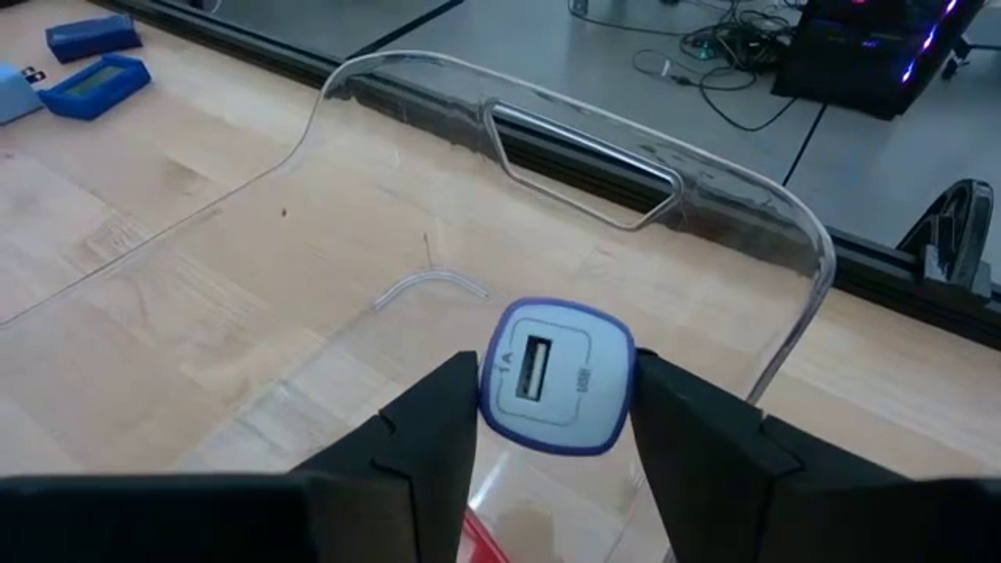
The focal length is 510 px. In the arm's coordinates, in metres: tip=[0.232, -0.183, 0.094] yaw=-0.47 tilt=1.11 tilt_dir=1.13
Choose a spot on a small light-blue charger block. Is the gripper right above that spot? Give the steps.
Small light-blue charger block: pixel (557, 376)
Going straight down, the gripper lands at: (551, 369)
Error right in the picture ≈ 0.001 m
Error up in the picture ≈ -0.008 m
Picture right, in the arm's axes = (cos(yaw), sin(yaw)) = (cos(-0.47), sin(-0.47)) = (0.892, -0.453)
Picture up, in the arm's axes = (-sin(yaw), cos(yaw)) = (0.453, 0.892)
Move = error right × picture right + error up × picture up = 0.001 × (0.892, -0.453) + (-0.008) × (0.453, 0.892) = (-0.003, -0.008) m
New position = tip + move = (0.232, -0.183) + (-0.003, -0.008) = (0.229, -0.191) m
Length of the move = √((-0.003)² + (-0.008)²) = 0.009 m
Lined up (within 0.02 m)? 0.009 < 0.02, so yes
